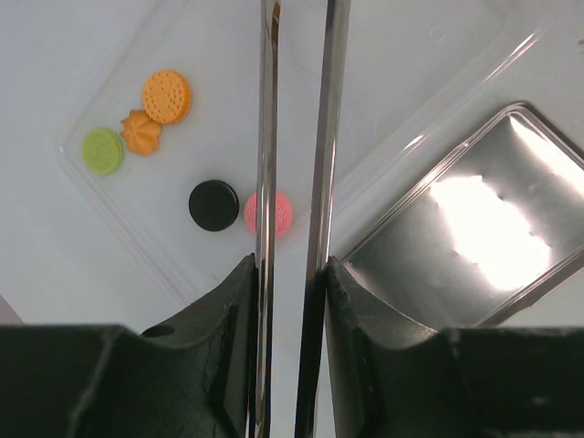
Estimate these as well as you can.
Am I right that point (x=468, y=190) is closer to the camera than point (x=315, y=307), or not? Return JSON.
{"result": false}
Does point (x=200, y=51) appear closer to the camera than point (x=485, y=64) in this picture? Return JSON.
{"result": false}
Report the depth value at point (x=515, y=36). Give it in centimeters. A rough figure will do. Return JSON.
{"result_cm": 25}
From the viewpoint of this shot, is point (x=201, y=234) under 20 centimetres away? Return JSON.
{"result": false}
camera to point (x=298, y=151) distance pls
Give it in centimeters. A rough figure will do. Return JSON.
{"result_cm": 30}
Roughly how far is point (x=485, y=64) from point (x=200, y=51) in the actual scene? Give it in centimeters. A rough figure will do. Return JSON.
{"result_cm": 23}
